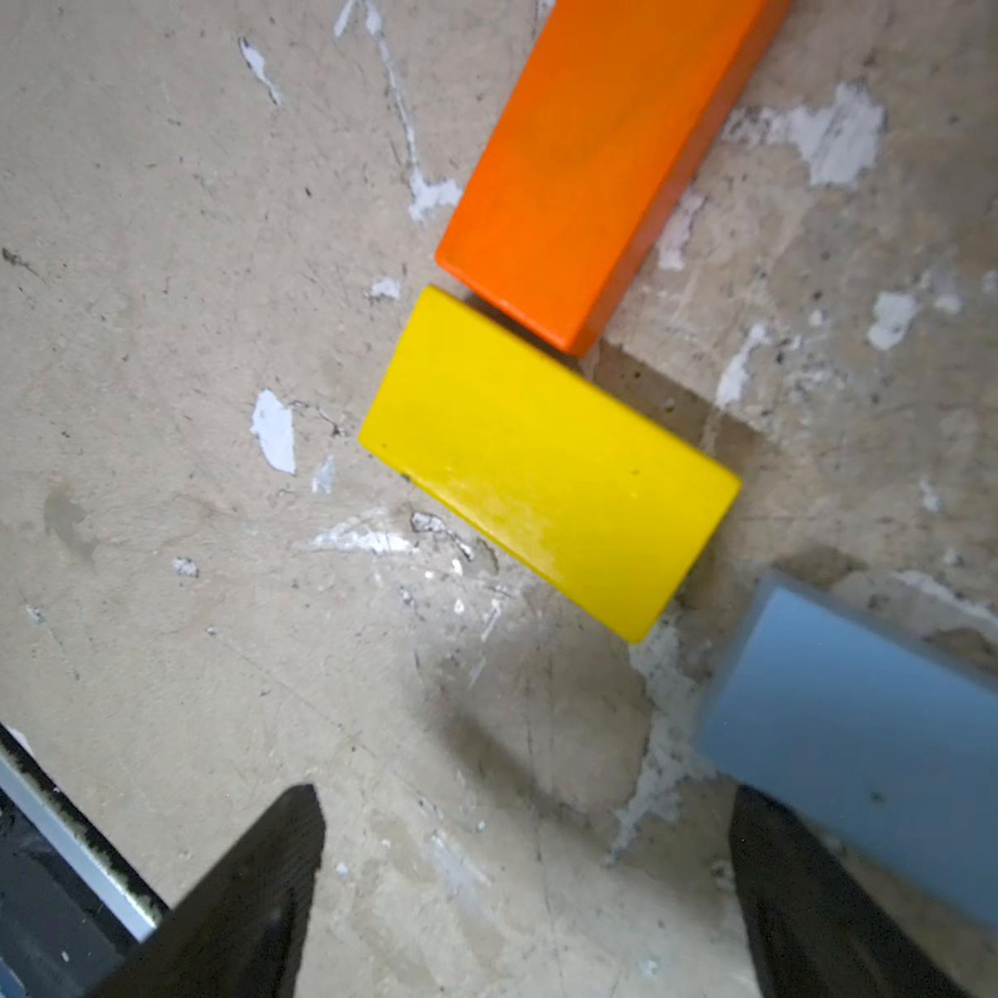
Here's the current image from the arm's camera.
What side-to-side motion aligns the claw with the light blue block? A rough figure will do.
Answer:
right by 61 mm
How far is the light blue block from where the picture was taken? A rough figure will do.
Answer:
about 77 mm
